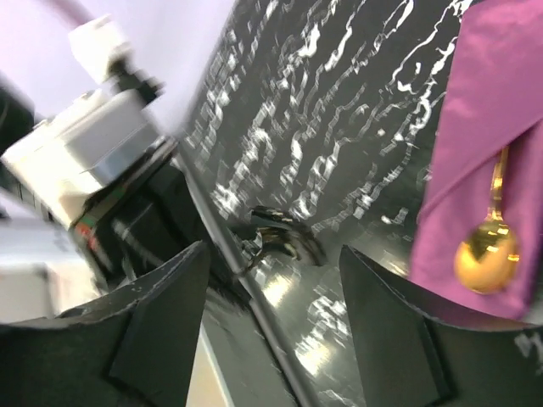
From the wrist camera, does the spoon show up left or right of the gripper?
right
Sideways distance, fingertips to the napkin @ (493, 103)? (in metres) No need to be exact.
right by 0.17 m
How much further along its pointing direction must the tool tip go to reach the level of the napkin? (in metres) No need to be exact.
0.14 m
Along the line the hand is pointing, how far ahead of the fingertips does the spoon lie? (in metres) No need to be exact.
0.04 m
